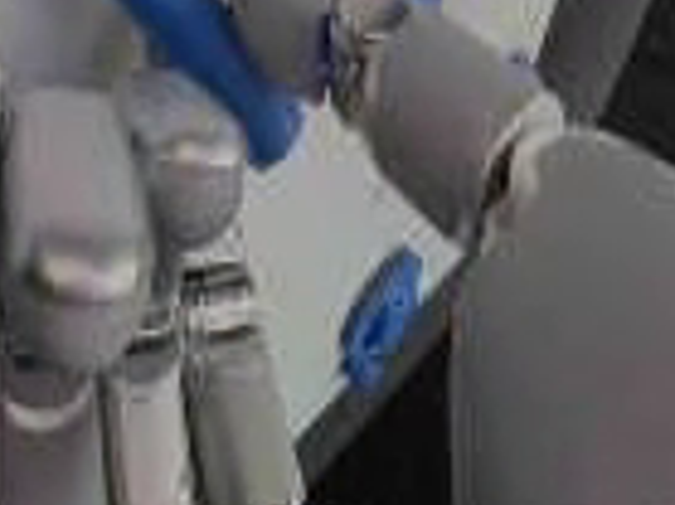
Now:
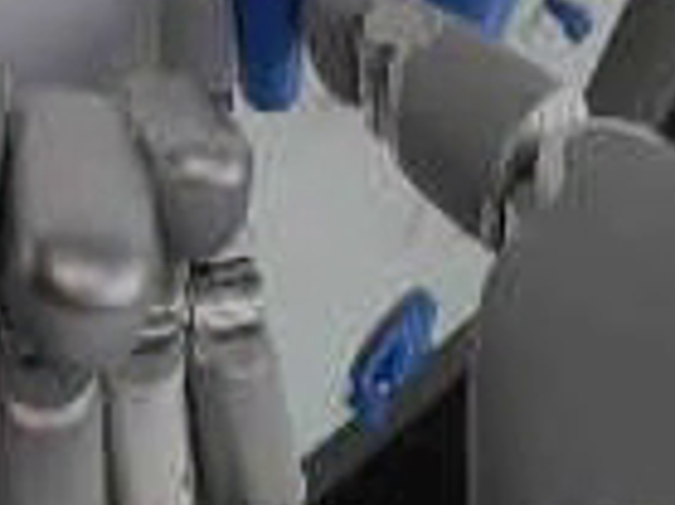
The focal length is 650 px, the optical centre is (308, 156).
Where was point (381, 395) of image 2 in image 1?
[372, 359]
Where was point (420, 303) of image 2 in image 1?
[404, 260]
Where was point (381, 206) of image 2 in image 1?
[345, 177]
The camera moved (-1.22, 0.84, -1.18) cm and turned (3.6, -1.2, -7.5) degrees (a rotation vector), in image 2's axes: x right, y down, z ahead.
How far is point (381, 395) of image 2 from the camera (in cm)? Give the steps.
Match in image 1: (372, 359)
Lens distortion: too large to triangulate
Depth ≈ 37.3 cm
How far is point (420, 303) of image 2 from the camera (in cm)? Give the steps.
Match in image 1: (404, 260)
Lens distortion: too large to triangulate
Depth ≈ 35.5 cm
